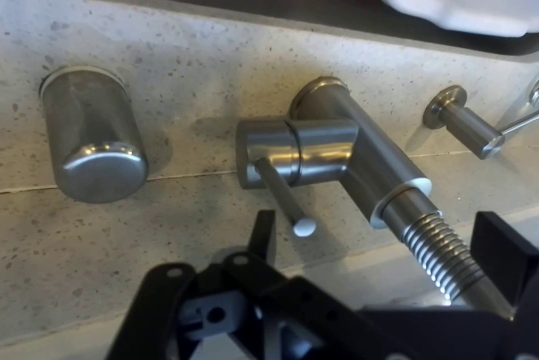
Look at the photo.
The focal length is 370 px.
**What's the overall length of the metal cap in centimeters?**
approx. 7.7 cm

